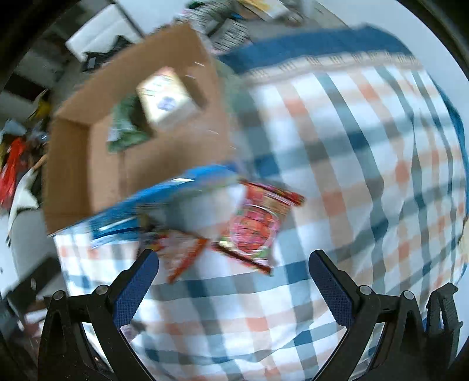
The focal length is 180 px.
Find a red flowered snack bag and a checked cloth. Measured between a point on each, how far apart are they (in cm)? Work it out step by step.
Red flowered snack bag: at (248, 237), depth ≈ 20.9 cm
Checked cloth: at (341, 117), depth ≈ 21.0 cm
Gap across the image ≈ 21.5 cm
Depth gap = 21.0 - 20.9 = 0.1 cm
Total distance = √(gap across the image² + depth gap²) = √(21.5² + 0.1²) = 21.5 cm
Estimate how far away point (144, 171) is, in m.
0.255
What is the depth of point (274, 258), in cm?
21.6
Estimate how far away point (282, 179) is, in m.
0.220
